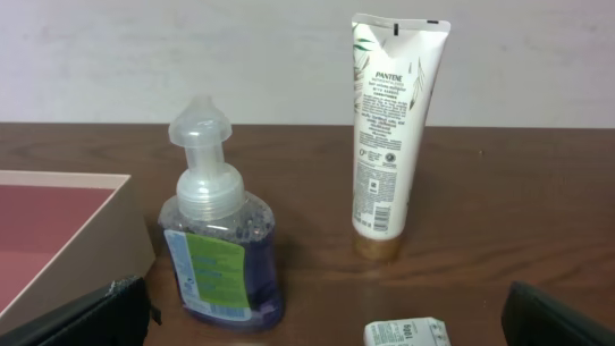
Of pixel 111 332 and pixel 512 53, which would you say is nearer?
pixel 111 332

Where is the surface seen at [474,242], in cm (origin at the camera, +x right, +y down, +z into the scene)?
(16.9, 7.0, 36.4)

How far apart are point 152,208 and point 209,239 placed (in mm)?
223

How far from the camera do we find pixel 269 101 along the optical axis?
60.2 centimetres

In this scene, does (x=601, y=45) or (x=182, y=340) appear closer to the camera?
(x=182, y=340)

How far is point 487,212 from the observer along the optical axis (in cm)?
40.5

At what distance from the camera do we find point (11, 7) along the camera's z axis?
54.8cm

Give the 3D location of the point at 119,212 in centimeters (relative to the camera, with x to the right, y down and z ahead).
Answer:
(-14.4, 3.1, 28.8)

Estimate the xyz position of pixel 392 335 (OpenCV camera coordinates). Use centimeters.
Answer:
(5.7, 10.8, 24.2)

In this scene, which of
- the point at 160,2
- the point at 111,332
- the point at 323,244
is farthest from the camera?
the point at 160,2

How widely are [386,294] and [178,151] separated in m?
0.37

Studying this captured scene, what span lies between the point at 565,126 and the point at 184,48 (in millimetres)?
635

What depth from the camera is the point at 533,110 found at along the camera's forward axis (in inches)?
23.29

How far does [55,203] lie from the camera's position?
32.0 centimetres

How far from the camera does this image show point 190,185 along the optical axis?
0.734ft

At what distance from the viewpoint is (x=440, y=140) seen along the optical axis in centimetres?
56.7

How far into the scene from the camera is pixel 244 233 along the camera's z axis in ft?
0.76

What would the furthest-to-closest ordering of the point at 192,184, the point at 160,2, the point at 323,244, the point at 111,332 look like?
the point at 160,2
the point at 323,244
the point at 192,184
the point at 111,332

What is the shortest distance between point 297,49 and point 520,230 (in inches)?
15.28

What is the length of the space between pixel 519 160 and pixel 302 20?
37.0 centimetres

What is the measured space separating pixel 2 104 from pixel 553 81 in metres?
0.90

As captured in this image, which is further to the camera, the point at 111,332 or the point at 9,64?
the point at 9,64

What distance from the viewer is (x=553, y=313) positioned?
7.3 centimetres
